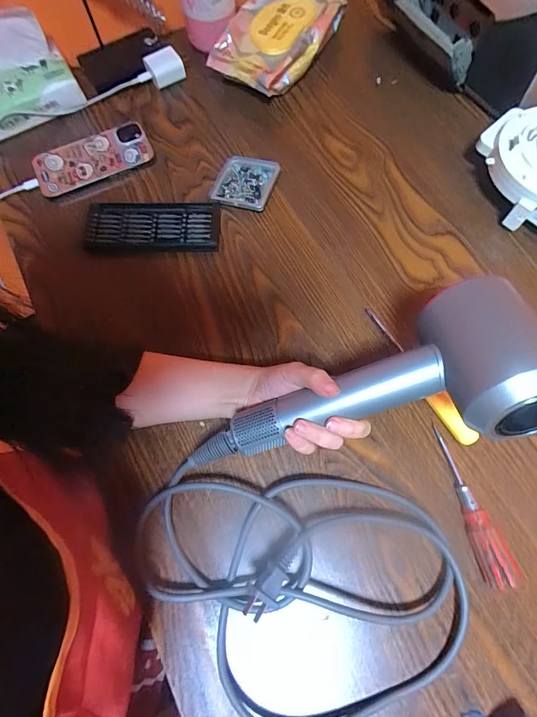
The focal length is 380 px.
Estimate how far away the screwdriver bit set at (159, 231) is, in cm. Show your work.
Edge pixels: (84, 227), (220, 227)
True size across the view ≈ 16.5 cm
Apparent size = 220 - 84 = 136 px
Depth = focal length × true size / apparent size = 380 × 16.5 / 136 = 46.1 cm
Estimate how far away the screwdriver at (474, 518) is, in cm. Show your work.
Edge pixels: (432, 427), (513, 589)
True size across the view ≈ 16.4 cm
Apparent size = √((513 - 432)² + (589 - 427)²) = 181 px
Depth = focal length × true size / apparent size = 380 × 16.4 / 181 = 34.4 cm
